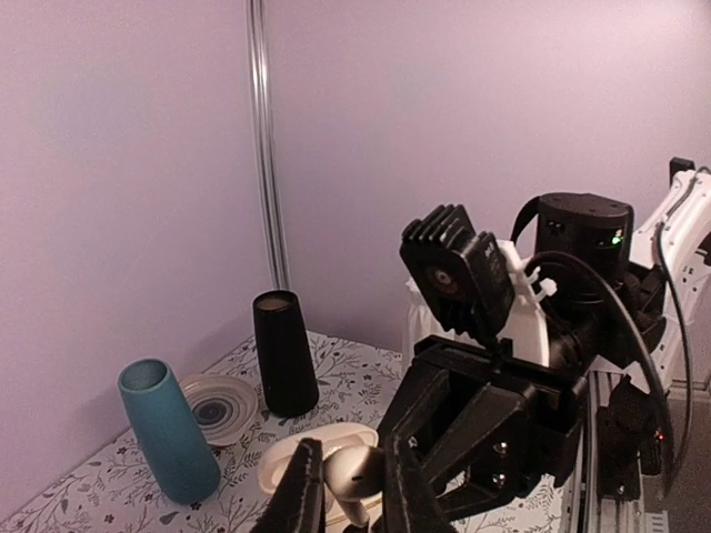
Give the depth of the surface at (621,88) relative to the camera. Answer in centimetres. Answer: ~46.3 cm
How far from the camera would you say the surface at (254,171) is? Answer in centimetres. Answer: ~82.3 cm
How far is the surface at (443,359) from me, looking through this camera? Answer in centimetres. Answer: ~18.4 cm
